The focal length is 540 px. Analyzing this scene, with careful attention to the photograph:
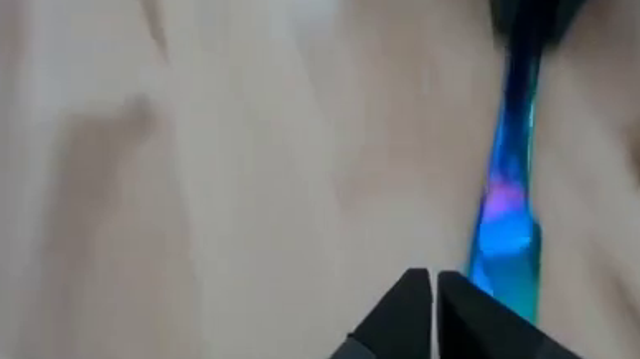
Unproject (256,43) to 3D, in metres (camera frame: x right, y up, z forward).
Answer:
(-0.022, 0.048, 0.197)

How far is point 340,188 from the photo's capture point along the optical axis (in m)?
0.163

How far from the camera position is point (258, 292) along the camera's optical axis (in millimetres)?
147

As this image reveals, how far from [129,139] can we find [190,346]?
71mm

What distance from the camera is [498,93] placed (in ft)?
0.590

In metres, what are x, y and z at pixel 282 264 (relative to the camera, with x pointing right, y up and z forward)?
(-0.010, -0.024, 0.151)

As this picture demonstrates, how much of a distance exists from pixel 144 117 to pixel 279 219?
59mm

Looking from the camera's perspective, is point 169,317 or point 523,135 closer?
point 169,317

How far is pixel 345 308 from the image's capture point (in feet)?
0.468

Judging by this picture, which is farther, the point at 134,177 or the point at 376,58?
the point at 376,58

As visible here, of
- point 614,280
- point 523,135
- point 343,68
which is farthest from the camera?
point 343,68

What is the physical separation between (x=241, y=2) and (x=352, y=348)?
0.167 m

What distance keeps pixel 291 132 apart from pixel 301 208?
0.028m

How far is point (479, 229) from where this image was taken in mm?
151

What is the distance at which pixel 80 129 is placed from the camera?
0.180 metres

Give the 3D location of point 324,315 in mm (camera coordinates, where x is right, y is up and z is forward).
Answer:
(1, -36, 142)

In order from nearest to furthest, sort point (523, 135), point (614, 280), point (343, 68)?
point (614, 280) → point (523, 135) → point (343, 68)

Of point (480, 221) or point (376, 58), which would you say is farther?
point (376, 58)

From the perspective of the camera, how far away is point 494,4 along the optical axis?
0.189 metres

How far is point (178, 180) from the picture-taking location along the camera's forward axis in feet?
0.549

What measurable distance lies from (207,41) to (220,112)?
3.3cm

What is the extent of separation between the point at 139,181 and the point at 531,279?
0.118 m

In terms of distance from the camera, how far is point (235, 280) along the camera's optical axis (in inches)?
5.86
